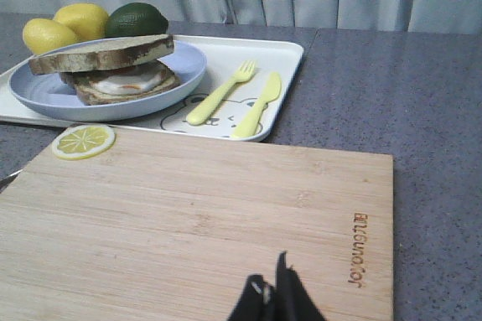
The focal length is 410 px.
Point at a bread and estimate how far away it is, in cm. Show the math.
Location: (121, 52)
Edge pixels: (30, 65), (173, 45)
Apparent size = √((173 − 30)² + (65 − 45)²) = 144 px
Real size ≈ 16.2 cm
Depth = focal length × real size ÷ apparent size = 410 × 16.2 ÷ 144 = 46.1 cm
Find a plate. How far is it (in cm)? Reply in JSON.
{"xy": [45, 94], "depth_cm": 49.2}
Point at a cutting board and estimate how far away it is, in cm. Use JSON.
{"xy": [132, 243], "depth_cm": 30.3}
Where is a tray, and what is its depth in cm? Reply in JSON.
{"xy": [278, 56], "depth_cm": 58.8}
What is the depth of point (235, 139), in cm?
41.1
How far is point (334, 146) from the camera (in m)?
0.421
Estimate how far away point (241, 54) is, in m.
0.600
